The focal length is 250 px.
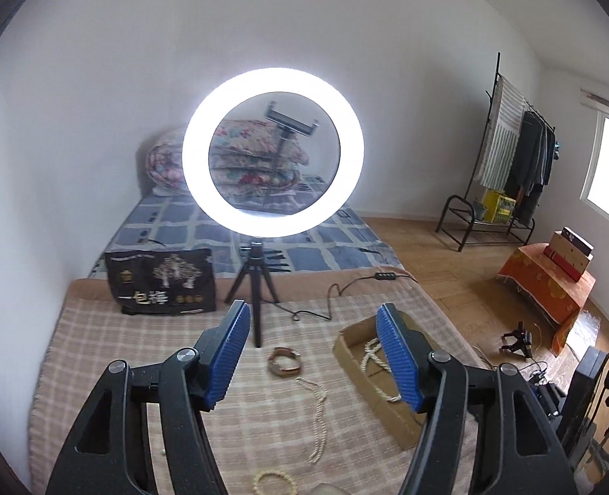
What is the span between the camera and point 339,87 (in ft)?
4.520

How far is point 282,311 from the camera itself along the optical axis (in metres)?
0.542

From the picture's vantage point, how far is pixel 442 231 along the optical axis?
6.534 feet

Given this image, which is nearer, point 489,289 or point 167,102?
point 167,102

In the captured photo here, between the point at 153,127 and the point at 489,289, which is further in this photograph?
the point at 489,289

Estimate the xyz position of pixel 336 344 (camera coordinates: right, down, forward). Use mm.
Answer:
(59, 183, 443)

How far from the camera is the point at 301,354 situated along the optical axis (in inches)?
17.92

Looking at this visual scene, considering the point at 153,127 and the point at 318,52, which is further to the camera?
the point at 318,52

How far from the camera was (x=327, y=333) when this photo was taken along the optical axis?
50.9 centimetres

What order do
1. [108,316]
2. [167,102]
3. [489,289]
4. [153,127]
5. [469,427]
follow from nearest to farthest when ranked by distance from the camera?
1. [469,427]
2. [108,316]
3. [153,127]
4. [167,102]
5. [489,289]

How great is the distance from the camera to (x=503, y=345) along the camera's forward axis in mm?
883

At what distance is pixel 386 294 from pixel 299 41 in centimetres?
150.2

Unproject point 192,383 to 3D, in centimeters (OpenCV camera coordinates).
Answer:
(-3.9, 4.7, 7.1)

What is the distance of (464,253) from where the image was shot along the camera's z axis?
1702 millimetres

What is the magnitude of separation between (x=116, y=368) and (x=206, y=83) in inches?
62.59

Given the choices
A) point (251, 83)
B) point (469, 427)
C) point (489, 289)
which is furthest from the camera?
point (489, 289)

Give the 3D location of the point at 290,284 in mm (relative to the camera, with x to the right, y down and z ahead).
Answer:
(-37, 93, 628)

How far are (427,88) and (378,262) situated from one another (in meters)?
1.588

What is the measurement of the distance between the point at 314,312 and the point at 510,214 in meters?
2.353

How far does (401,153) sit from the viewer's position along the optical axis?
68.35 inches

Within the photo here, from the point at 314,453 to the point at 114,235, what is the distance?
885 millimetres

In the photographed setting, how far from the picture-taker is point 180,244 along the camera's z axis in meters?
0.723

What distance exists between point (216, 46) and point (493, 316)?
224.6 centimetres
